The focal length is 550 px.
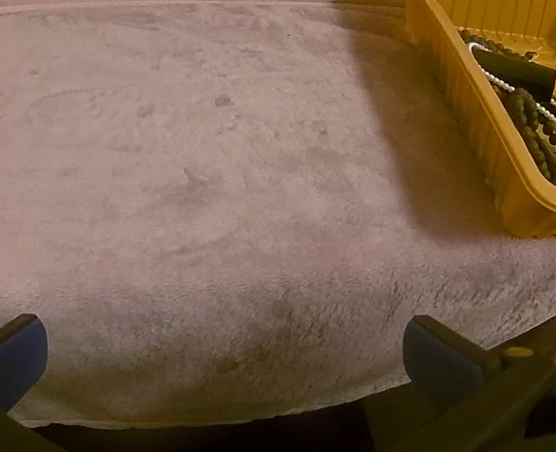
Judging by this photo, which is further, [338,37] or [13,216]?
[338,37]

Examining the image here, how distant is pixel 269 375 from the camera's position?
274 millimetres

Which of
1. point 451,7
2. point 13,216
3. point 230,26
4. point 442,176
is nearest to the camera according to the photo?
point 13,216

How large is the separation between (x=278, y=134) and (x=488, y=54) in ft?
0.49

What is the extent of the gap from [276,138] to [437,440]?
24.6 centimetres

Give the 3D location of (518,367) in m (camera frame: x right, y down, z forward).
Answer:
(0.043, 0.025, 0.089)

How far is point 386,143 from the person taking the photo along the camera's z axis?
0.31 metres

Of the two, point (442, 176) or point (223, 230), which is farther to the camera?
point (442, 176)

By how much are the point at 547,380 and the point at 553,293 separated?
10.24 inches

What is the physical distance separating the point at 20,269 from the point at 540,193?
23.3 cm

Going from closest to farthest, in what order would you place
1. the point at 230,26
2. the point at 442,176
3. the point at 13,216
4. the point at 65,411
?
the point at 13,216
the point at 65,411
the point at 442,176
the point at 230,26

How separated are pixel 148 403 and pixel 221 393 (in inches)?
1.48

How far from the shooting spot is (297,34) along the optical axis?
0.37 metres

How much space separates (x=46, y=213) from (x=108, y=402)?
102 mm

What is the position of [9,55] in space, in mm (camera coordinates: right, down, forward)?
(-173, -109, 313)

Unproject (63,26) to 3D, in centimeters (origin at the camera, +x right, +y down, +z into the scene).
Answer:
(-14.6, -13.6, 33.8)

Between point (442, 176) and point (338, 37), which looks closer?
point (442, 176)

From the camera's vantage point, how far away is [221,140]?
0.29 m

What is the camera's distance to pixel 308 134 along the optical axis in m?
0.31

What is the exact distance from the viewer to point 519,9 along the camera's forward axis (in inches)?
16.25

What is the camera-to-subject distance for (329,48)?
364mm

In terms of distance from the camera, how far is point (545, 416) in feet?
0.26

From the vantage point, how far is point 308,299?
25.5 cm
